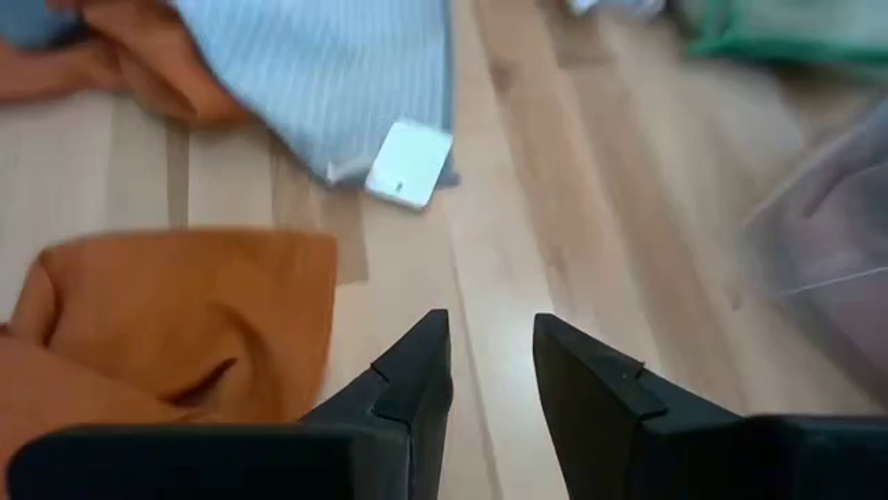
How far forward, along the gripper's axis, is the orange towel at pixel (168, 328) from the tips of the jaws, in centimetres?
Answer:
The gripper's remaining advance to be level with the orange towel at pixel (168, 328) is 7.8 centimetres.
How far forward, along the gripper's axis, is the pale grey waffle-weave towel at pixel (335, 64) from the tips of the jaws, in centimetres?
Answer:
The gripper's remaining advance to be level with the pale grey waffle-weave towel at pixel (335, 64) is 17.7 centimetres.
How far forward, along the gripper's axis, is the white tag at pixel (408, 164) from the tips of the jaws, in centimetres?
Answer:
The gripper's remaining advance to be level with the white tag at pixel (408, 164) is 15.0 centimetres.
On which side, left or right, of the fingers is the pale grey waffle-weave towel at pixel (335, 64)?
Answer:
In this image, the pale grey waffle-weave towel at pixel (335, 64) sits on the gripper's left.
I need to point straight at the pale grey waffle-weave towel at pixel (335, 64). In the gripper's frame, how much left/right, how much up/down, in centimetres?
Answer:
The alignment correction needed for the pale grey waffle-weave towel at pixel (335, 64) in the end effector's frame is 7.4 centimetres to the left and 6.5 centimetres up.
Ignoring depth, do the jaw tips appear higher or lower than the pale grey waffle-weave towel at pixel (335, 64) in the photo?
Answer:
The jaw tips are lower in the photo.
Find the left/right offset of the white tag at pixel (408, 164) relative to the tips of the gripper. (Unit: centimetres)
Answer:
Lining my fingers up with the white tag at pixel (408, 164) takes a sideways move of 3.2 centimetres to the left.
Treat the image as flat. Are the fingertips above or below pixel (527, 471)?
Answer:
In the image, the fingertips are above pixel (527, 471).
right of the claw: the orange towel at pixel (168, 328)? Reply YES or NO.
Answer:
NO
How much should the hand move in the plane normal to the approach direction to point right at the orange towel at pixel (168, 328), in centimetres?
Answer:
To line the gripper up with the orange towel at pixel (168, 328) in its own frame, it should move 13.5 centimetres to the left and 4.6 centimetres down.
